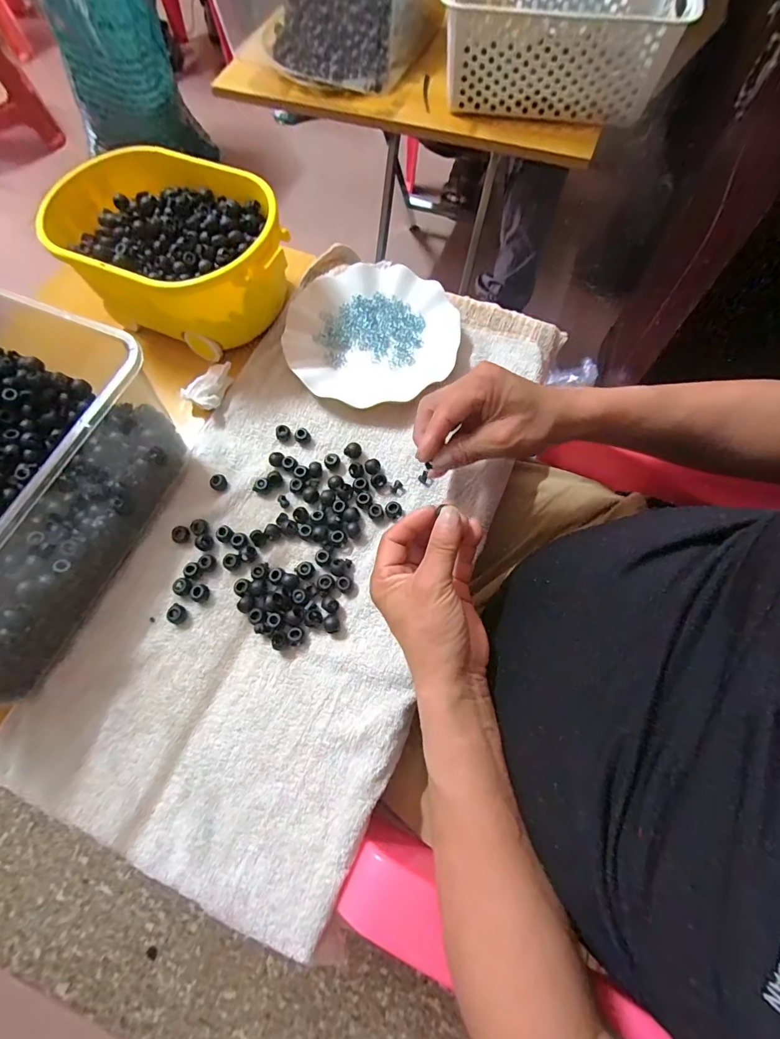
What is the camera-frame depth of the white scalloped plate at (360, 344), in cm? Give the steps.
Edge pixels: (281, 336), (461, 335)
True span across the line of sight ~ 19.6 cm
Apparent span = sqrt((461 - 281)**2 + (336 - 335)**2) = 180 px
Focal length ~ 430 px
Depth = focal length * true span / apparent span = 430 * 19.6 / 180 = 46.8 cm
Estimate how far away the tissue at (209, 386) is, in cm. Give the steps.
Edge pixels: (184, 399), (230, 363)
True span across the line of sight ~ 6.1 cm
Apparent span = sqrt((230 - 184)**2 + (399 - 363)**2) = 58 px
Depth = focal length * true span / apparent span = 430 * 6.1 / 58 = 45.2 cm
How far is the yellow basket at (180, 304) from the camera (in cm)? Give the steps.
Edge pixels: (36, 236), (288, 236)
True span across the line of sight ~ 27.0 cm
Apparent span = 288 - 36 = 252 px
Depth = focal length * true span / apparent span = 430 * 27.0 / 252 = 46.1 cm
